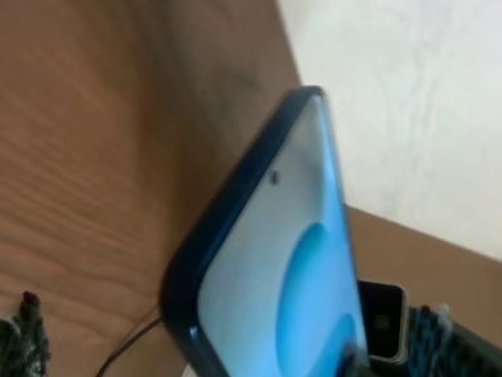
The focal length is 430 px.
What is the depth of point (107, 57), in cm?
25.9
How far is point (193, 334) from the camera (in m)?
0.075
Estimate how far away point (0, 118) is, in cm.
21.3
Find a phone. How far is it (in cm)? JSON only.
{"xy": [382, 295], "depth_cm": 24.2}
